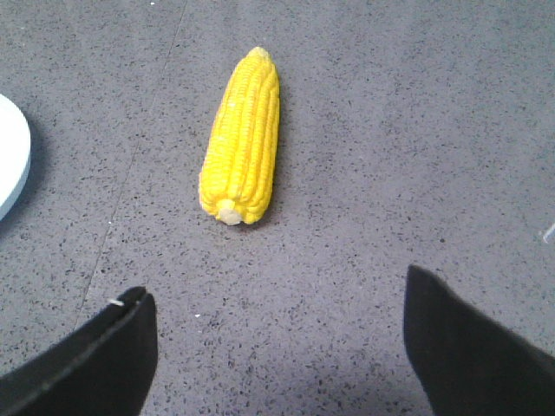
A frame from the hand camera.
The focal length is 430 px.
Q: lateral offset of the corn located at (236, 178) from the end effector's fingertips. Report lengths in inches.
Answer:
Approximately 1.2 inches to the left.
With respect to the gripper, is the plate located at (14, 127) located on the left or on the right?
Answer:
Left, that's it.
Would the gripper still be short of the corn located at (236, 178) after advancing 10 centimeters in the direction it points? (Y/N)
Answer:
Y.
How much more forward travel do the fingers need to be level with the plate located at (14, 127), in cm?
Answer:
About 23.5 centimeters, forward only.
